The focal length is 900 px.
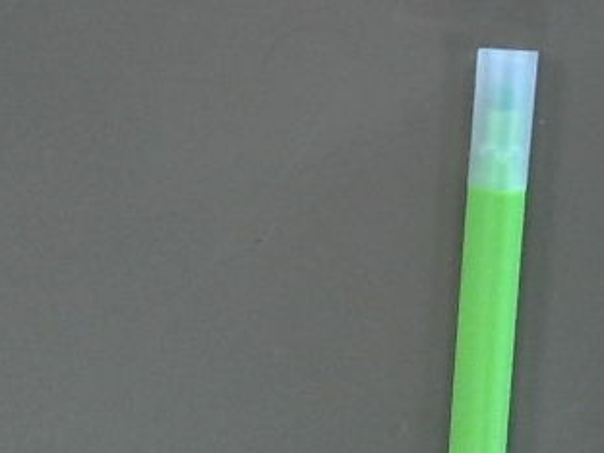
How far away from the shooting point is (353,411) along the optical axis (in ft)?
0.848

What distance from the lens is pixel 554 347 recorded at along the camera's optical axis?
252 mm

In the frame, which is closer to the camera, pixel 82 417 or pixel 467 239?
pixel 467 239

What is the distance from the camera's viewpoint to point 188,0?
23.5cm

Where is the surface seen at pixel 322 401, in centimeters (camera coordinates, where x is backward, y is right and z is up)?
(-25.8, 0.6, -4.9)

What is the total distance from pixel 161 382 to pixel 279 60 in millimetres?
94

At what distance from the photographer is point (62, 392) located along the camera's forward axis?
0.260m

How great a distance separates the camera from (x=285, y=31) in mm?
235

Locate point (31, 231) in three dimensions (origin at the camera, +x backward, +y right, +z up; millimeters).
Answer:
(-250, -71, -1)

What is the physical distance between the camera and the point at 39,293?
0.254 m

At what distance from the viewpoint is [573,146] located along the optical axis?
23.9cm

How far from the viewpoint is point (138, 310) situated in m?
0.254

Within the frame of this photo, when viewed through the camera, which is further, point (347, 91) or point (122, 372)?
point (122, 372)

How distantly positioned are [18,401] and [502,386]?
0.132m

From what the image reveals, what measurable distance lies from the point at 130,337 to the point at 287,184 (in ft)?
0.197

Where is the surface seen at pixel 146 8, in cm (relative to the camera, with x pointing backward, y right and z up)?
(-23.6, -4.0, 5.6)

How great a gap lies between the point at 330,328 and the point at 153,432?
0.057 m

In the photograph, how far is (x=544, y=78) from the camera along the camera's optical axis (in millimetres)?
235

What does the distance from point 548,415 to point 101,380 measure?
0.125 m

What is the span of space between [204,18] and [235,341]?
88mm
